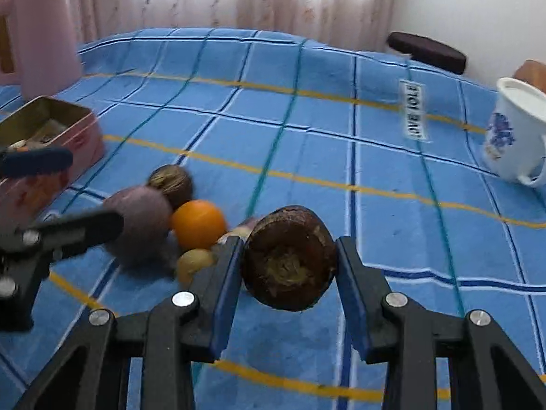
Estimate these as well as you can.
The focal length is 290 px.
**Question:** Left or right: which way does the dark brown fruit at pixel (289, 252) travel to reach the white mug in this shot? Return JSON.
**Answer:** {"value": "right"}

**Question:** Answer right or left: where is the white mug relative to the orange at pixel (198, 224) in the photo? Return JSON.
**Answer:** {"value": "right"}

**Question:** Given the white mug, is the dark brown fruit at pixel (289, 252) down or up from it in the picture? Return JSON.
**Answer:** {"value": "down"}

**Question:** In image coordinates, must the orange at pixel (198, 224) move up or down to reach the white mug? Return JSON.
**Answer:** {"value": "up"}

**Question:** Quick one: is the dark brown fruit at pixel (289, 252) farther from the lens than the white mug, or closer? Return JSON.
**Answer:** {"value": "closer"}

